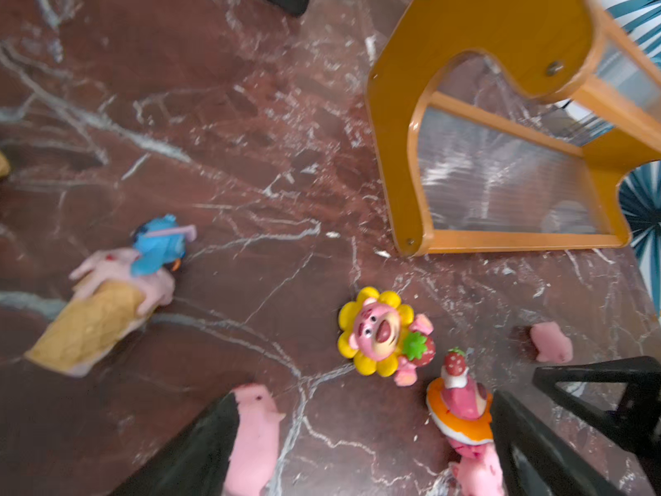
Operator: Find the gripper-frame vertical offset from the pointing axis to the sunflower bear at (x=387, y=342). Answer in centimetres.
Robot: Down by 5.1 centimetres.
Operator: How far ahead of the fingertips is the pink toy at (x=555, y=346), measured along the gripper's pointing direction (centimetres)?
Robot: 16.0 centimetres.
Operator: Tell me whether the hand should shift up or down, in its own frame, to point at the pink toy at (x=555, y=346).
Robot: Down.
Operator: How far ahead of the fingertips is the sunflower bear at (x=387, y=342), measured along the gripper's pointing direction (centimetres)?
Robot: 7.9 centimetres.
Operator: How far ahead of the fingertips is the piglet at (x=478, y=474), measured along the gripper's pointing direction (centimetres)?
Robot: 4.8 centimetres.
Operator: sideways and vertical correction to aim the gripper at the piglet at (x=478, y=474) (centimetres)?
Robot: Right by 8.4 centimetres, down by 14.1 centimetres.
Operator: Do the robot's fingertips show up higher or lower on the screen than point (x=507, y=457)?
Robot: Higher.
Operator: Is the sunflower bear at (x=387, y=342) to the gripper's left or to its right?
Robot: Right.
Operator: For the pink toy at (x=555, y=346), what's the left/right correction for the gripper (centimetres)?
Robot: Right by 20.8 centimetres.
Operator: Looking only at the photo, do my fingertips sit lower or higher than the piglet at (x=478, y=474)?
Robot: Higher.
